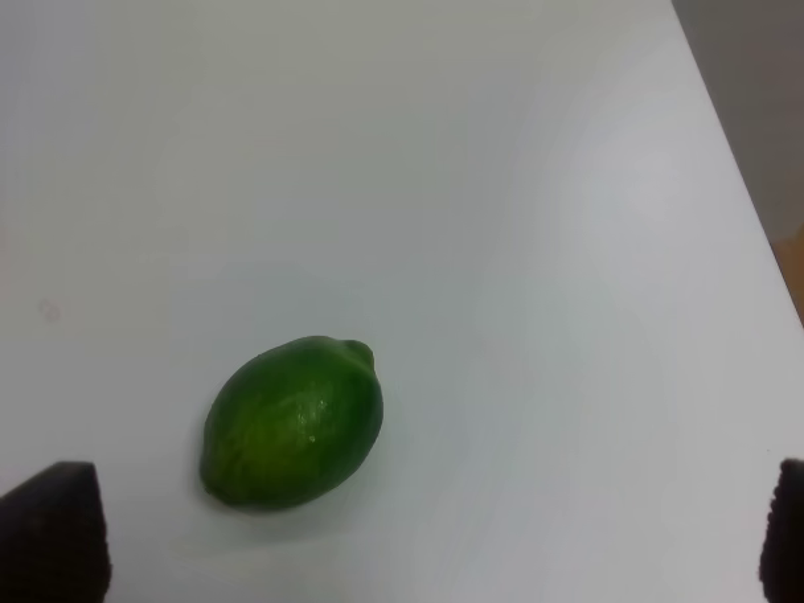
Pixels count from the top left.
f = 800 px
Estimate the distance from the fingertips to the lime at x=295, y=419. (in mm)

Estimated at 222 millimetres.

